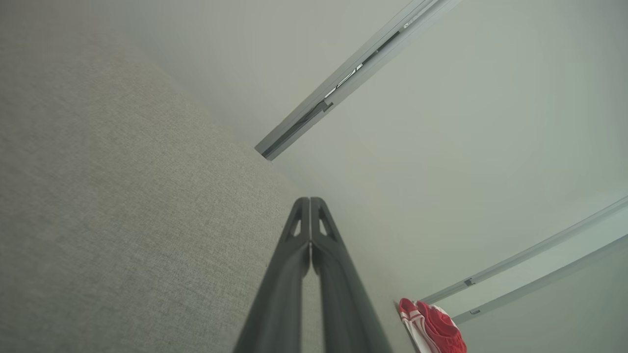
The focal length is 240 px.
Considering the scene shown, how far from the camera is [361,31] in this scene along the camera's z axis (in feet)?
1.850

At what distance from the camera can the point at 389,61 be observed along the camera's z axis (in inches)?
24.01

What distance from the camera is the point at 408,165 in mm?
761

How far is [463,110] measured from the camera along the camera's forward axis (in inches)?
26.57

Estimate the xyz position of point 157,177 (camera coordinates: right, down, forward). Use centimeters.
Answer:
(-13.8, -0.9, 21.0)

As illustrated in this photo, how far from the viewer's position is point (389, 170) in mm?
768

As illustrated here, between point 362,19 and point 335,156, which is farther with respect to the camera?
point 335,156

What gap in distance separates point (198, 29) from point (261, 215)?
19.89 inches

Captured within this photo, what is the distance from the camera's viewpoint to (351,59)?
597 millimetres

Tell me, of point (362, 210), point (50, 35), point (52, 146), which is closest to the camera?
point (52, 146)

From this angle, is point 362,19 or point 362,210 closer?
point 362,19

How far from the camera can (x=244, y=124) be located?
0.662 meters

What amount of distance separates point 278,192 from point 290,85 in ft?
1.190

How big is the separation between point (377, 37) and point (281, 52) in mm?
235

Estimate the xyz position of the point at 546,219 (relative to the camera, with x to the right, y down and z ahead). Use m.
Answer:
(0.890, 0.121, 0.884)

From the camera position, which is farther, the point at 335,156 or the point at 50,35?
the point at 335,156

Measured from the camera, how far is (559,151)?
740 mm

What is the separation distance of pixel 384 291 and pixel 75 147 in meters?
0.505

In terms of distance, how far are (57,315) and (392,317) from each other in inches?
17.76

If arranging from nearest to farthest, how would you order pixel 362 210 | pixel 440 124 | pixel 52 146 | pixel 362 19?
pixel 52 146 → pixel 362 19 → pixel 440 124 → pixel 362 210

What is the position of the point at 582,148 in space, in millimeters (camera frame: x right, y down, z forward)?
(869, -128, 732)

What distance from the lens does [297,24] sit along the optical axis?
0.548 metres

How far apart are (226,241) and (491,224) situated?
1008 millimetres
